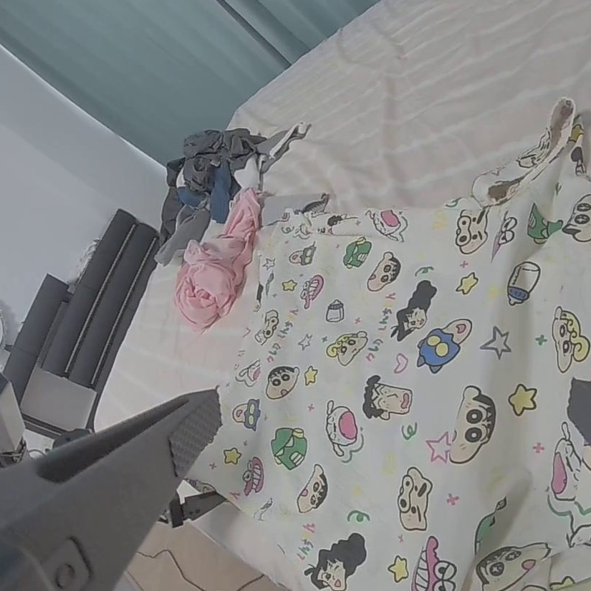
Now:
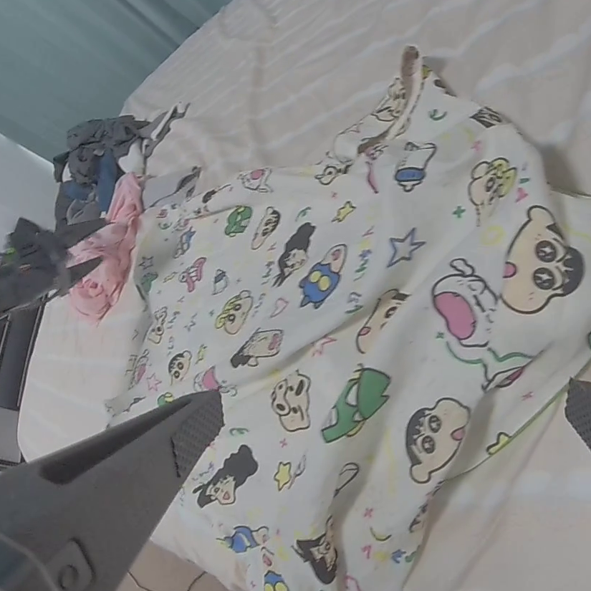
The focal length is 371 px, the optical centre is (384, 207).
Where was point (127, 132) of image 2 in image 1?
[244, 147]
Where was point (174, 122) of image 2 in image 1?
[294, 142]
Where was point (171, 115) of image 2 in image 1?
[291, 135]
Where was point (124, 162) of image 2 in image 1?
[240, 175]
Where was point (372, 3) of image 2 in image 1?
[517, 47]
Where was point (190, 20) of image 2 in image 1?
[303, 40]
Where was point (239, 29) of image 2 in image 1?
[362, 56]
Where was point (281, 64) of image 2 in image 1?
[416, 98]
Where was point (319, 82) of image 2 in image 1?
[464, 124]
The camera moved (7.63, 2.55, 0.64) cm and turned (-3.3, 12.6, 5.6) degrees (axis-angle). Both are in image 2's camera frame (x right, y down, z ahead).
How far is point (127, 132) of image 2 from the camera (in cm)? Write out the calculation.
In image 1: (244, 147)
Lens distortion: too large to triangulate
Depth by eye ≈ 82.5 cm
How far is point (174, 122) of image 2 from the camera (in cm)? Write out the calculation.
In image 1: (294, 142)
Lens distortion: too large to triangulate
Depth by eye ≈ 79.0 cm
